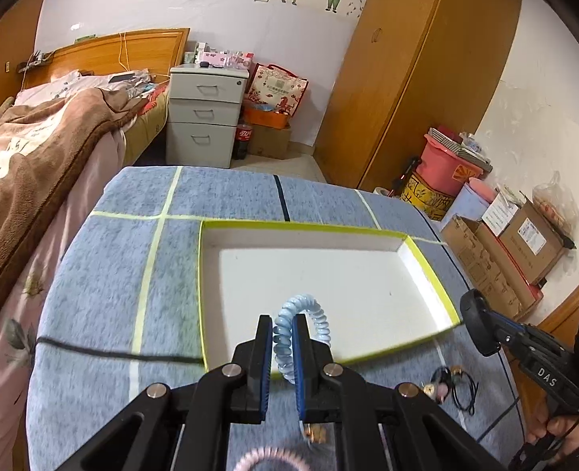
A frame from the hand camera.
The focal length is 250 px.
Please tell me the depth of the green-rimmed tray at (421, 262) as seen from the camera. Answer in m. Reply in plain English.
0.300 m, roughly.

How far is pixel (428, 389) from where the picture was taken in m? Reply in plain English.
Roughly 0.174 m from the viewpoint.

closer to camera: the bedspread at (105, 303) or pixel (82, 322)? Reply in plain English.
Pixel (82, 322), I think.

